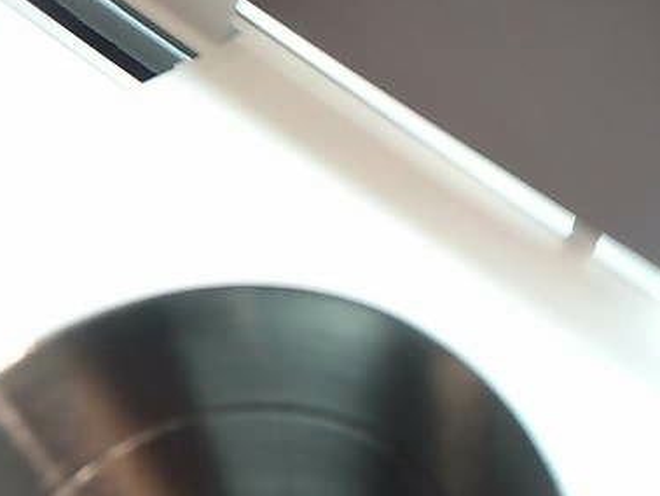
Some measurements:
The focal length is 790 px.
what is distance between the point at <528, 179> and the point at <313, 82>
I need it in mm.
186

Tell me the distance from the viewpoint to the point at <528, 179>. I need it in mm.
591

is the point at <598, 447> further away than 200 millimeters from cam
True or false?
true

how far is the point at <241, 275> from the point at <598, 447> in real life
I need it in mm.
238

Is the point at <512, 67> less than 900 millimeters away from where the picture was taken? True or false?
true

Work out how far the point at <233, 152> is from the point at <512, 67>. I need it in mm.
202

